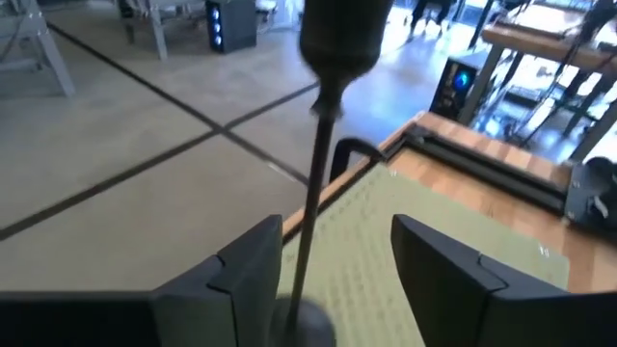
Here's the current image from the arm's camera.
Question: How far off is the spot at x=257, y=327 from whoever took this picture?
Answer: 7.7 centimeters

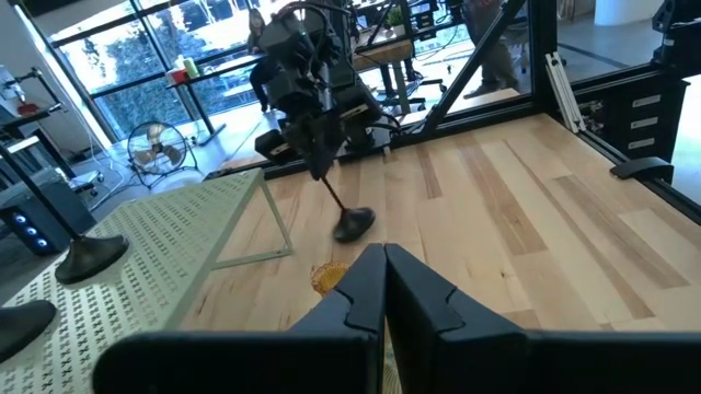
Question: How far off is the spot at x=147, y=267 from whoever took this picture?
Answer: 33.6 centimeters

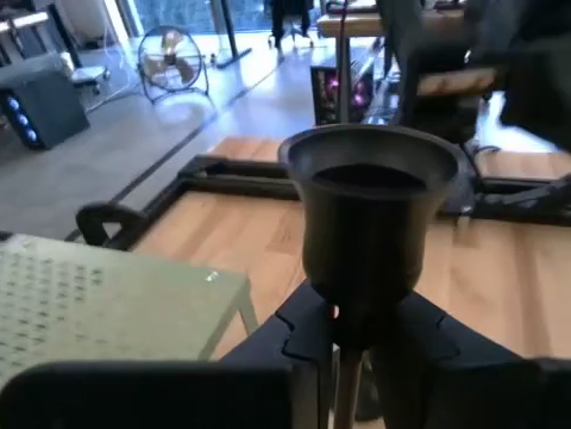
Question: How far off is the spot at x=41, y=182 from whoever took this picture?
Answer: 276.3 centimeters

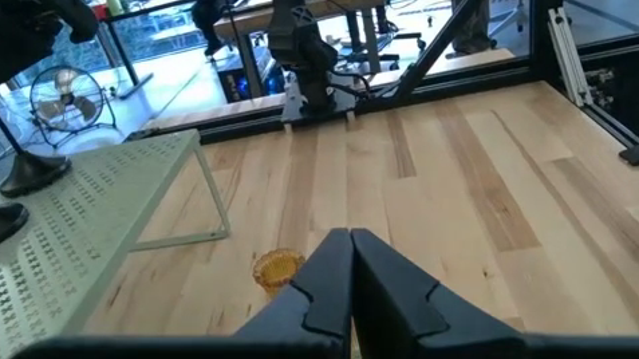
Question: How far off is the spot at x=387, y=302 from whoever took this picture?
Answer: 7.1 centimeters

